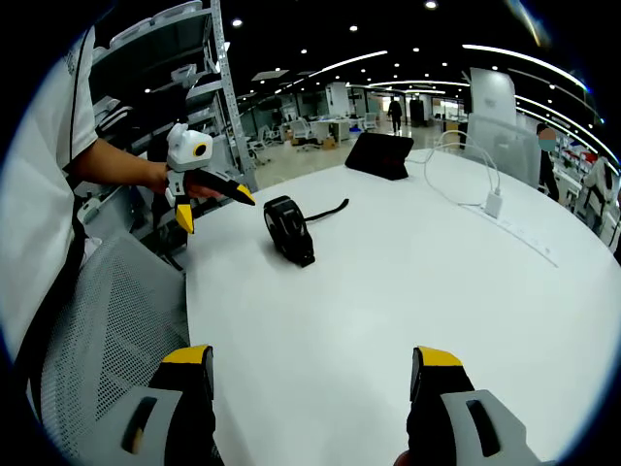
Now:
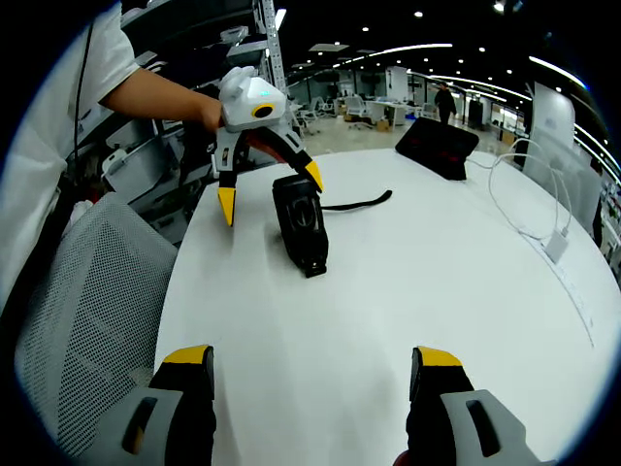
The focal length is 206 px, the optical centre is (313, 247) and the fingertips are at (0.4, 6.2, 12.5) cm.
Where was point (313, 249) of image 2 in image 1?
[303, 247]
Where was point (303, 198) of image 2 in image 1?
[290, 210]
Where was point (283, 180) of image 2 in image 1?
[271, 201]
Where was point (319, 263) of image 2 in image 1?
[309, 255]
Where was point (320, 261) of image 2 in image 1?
[309, 254]
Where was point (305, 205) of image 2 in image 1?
[294, 215]
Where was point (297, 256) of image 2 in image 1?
[292, 253]
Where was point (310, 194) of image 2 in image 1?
[295, 208]
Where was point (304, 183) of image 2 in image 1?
[287, 202]
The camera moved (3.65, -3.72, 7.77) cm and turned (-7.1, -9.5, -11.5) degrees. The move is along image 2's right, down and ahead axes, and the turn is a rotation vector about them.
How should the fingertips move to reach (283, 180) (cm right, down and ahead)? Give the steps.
Match in image 1: (271, 201)
Lens distortion: small
With the camera's turn undone = (271, 201) rotated by (7.1, 9.5, 11.5) degrees = (317, 170)
Parallax in x = 317 - 283 = 34 px
Pixels from centre = 317 - 313 = 4 px
Depth = (focal length * move right - pixels from centre * move ahead) / parallax = (206 * 3.65 - 4 * 7.77) / 34 = (751.9 - 31.08) / 34 = 720.82 / 34 = 21.2 cm
Right of the camera ~ -3.2 cm
Down from the camera ~ -7.3 cm
From the fingertips = (right, down, depth) - fingertips = (-3.2, -7.3, 21.2) - (0.4, 6.2, 12.5) = (-3.6, -13.5, 8.7) cm
If I closed now, would that point be between the fingertips? no
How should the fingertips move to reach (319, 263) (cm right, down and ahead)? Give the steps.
Match in image 1: (309, 255)
Lens distortion: small
With the camera's turn undone = (309, 255) rotated by (7.1, 9.5, 11.5) degrees = (344, 232)
Parallax in y = 232 - 263 = -31 px
Pixels from centre = 232 - 247 = -15 px
Depth = (focal length * move down - pixels from centre * move ahead) / parallax = (206 * (-3.72) - (-15) * 7.77) / (-31) = (-766.32 - (-116.55)) / (-31) = -649.77 / (-31) = 21.0 cm
Right of the camera = (x - centre x) * depth / focal length = (319 - 313) * 21.0 / 206 = 0.6 cm
Down from the camera = (y - centre y) * depth / focal length = (263 - 247) * 21.0 / 206 = 1.6 cm
From the fingertips = (right, down, depth) - fingertips = (0.6, 1.6, 21.0) - (0.4, 6.2, 12.5) = (0.2, -4.6, 8.5) cm
If I closed now, would that point be between the fingertips? no
